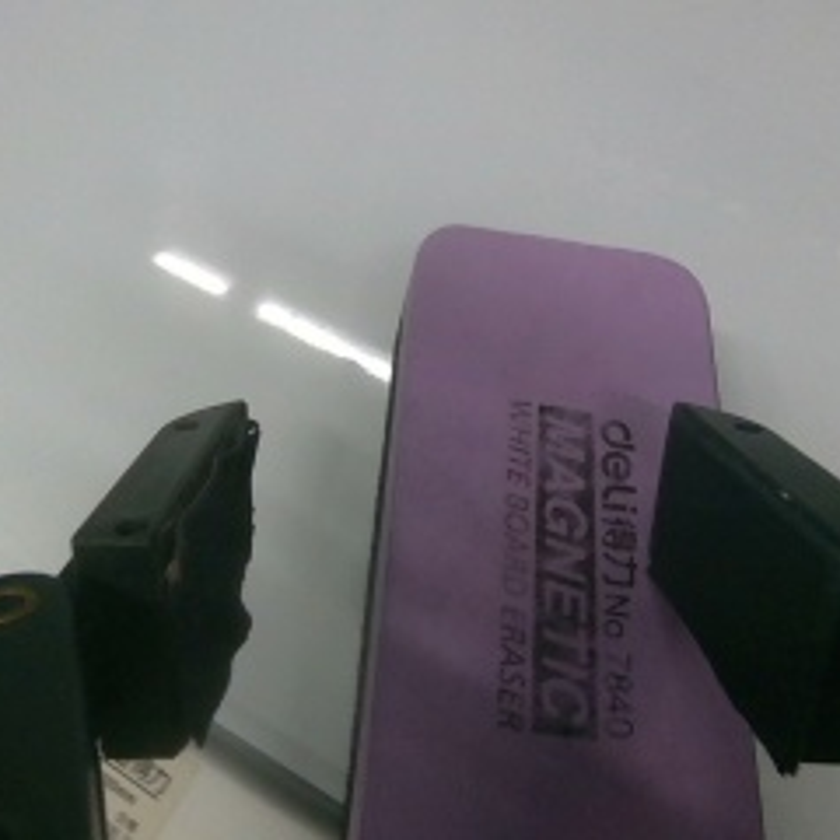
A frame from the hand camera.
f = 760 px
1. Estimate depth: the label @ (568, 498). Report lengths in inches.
Maybe 4.5 inches.
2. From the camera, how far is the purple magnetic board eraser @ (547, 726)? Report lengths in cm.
10.1 centimetres or so.
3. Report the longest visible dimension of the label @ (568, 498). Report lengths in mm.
I make the label @ (568, 498) about 49 millimetres.
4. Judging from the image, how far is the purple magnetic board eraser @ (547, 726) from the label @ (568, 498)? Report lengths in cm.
About 3.3 centimetres, straight-line.
